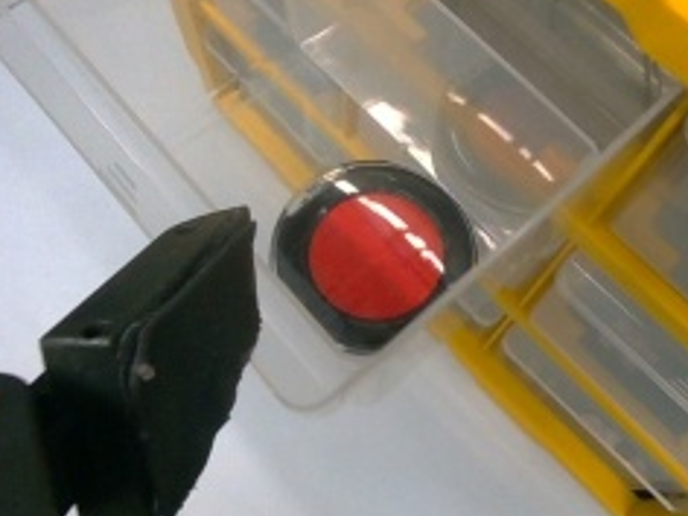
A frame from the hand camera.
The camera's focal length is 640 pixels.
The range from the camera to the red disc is 0.190 m.
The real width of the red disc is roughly 0.040 m.
